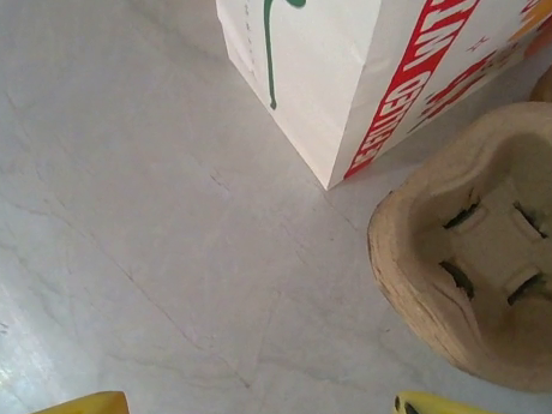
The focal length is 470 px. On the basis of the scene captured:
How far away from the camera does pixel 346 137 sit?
20.5cm

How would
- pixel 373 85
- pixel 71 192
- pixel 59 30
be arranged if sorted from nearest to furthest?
pixel 373 85 < pixel 71 192 < pixel 59 30

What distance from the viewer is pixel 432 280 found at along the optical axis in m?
0.194

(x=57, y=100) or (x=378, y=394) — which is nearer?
(x=378, y=394)

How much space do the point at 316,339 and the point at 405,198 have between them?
0.379ft

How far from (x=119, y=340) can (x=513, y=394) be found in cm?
23.2

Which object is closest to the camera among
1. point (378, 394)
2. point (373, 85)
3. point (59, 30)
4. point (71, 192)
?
point (373, 85)

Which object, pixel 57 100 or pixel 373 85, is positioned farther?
pixel 57 100

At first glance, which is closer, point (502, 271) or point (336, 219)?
point (502, 271)

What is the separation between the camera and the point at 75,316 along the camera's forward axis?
0.281 meters

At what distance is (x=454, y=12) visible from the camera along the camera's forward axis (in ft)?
0.452

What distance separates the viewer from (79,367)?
0.900 feet

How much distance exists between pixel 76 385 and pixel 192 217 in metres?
0.124

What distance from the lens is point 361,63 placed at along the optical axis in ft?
0.475

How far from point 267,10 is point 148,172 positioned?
150 mm

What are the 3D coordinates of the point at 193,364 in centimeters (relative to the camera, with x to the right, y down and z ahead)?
(-4.9, 9.4, 27.4)

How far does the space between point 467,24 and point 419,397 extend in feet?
0.386

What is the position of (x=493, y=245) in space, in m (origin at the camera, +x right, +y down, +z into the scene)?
(0.107, 0.019, 0.236)

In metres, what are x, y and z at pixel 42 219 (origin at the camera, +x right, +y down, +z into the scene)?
(-0.150, 0.008, 0.294)

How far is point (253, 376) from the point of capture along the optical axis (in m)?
0.272

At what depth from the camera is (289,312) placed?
11.00 inches

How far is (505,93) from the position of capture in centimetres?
30.5

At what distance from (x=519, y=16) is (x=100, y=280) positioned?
251 mm
